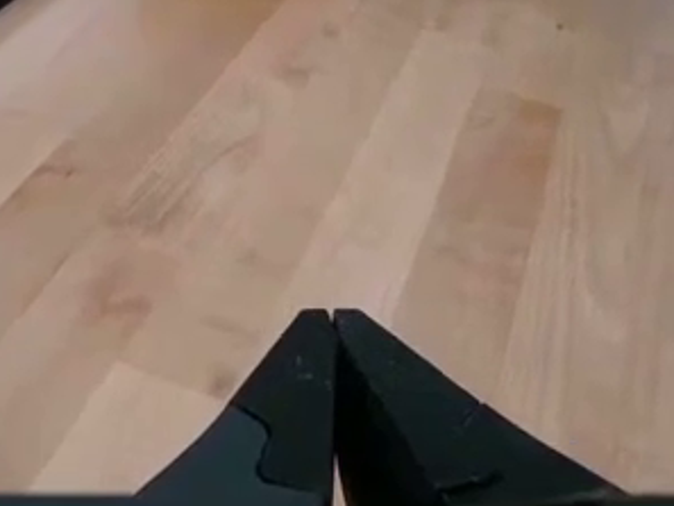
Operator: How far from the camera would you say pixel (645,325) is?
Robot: 0.326 m.
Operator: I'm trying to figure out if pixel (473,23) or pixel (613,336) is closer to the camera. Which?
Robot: Pixel (613,336).
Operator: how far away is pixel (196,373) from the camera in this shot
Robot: 0.286 m.
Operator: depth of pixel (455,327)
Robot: 0.315 m.
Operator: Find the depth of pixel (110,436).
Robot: 0.263 m.
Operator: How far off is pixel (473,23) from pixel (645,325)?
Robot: 0.250 m.
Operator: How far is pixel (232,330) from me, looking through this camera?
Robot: 0.302 m.
